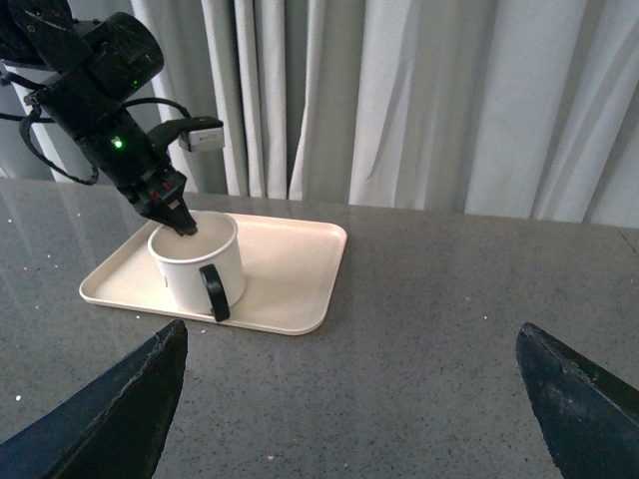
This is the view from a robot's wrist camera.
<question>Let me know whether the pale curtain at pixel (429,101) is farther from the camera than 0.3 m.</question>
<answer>Yes</answer>
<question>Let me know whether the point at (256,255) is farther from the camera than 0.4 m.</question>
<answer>Yes</answer>
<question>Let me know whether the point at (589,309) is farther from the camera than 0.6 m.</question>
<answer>No</answer>
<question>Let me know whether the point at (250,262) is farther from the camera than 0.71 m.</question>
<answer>No</answer>
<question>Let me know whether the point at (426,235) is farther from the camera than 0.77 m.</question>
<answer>No</answer>
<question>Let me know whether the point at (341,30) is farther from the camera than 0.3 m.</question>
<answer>Yes</answer>
